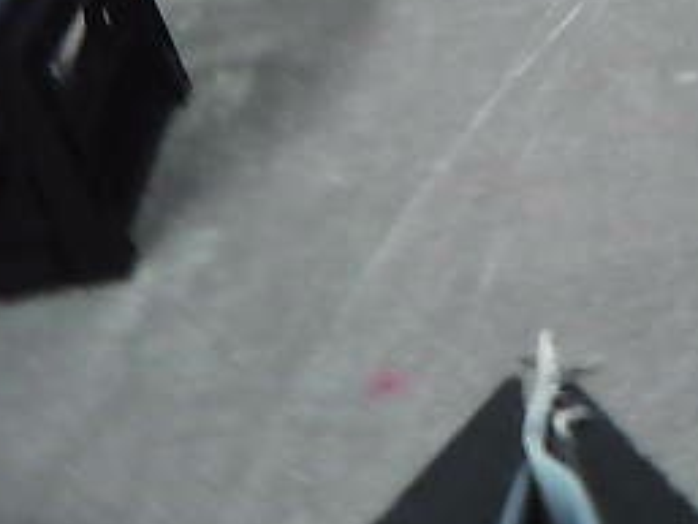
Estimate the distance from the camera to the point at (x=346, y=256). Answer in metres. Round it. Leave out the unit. 0.37
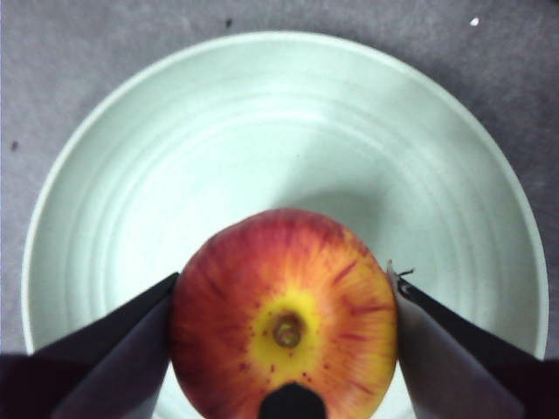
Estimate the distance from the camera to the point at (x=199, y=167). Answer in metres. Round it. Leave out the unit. 0.18
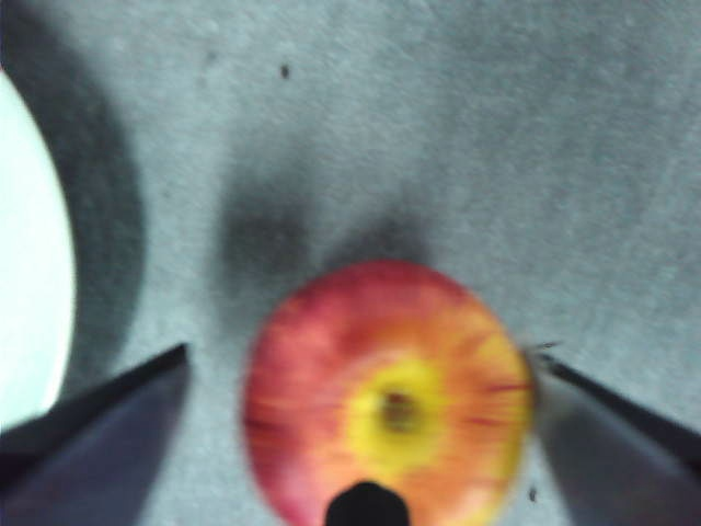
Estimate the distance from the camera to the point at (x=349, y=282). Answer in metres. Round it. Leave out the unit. 0.11
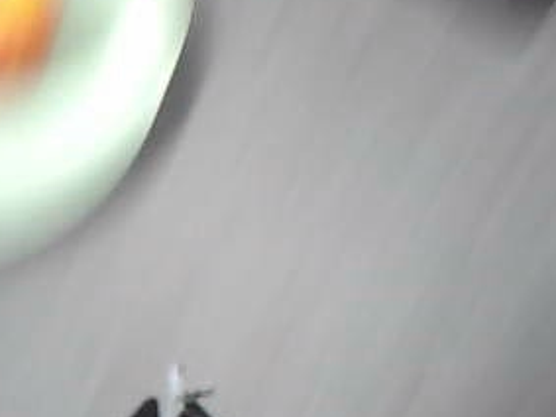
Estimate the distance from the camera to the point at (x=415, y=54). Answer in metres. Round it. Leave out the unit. 0.43
